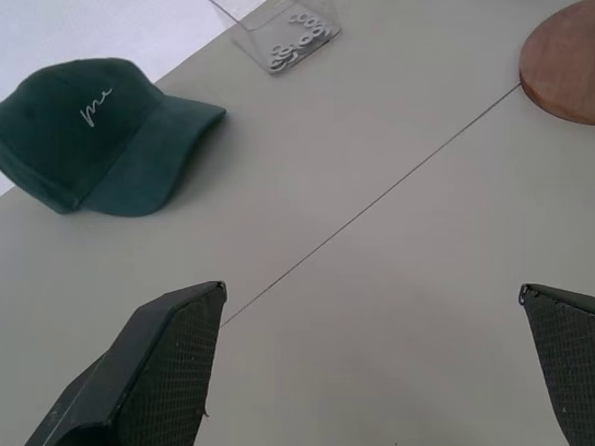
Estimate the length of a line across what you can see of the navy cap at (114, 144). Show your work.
Physical size ≈ 19.0 cm
Opposite edges: (20, 83), (178, 185)
Size in pixels = √((178 − 20)² + (185 − 83)²) = 188 px
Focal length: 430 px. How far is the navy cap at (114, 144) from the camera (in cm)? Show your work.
Depth = focal length × physical size / size in pixels = 430 × 19.0 / 188 = 43.5 cm
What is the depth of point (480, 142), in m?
0.32
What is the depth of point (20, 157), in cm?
43.3
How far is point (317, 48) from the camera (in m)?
0.47
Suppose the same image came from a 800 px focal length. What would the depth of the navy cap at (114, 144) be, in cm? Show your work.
Depth = focal length × physical size / size in pixels = 800 × 19.0 / 188 = 80.9 cm
